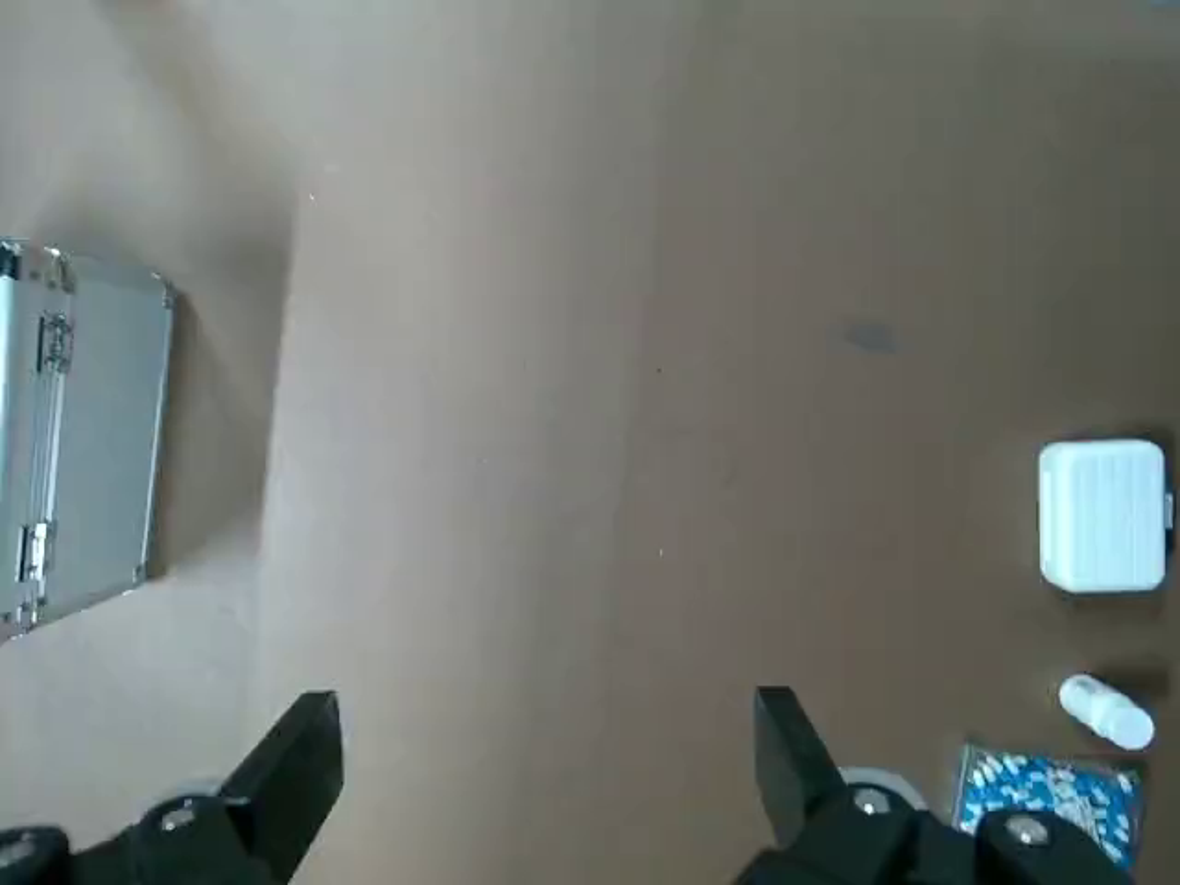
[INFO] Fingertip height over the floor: 0.399 metres.
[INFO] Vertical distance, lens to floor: 0.551 metres.
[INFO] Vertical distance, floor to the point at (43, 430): 0.121 metres.
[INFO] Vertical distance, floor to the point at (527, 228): 0.000 metres.
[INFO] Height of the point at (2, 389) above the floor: 0.152 metres.
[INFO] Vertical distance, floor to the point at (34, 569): 0.120 metres.
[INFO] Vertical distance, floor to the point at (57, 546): 0.103 metres.
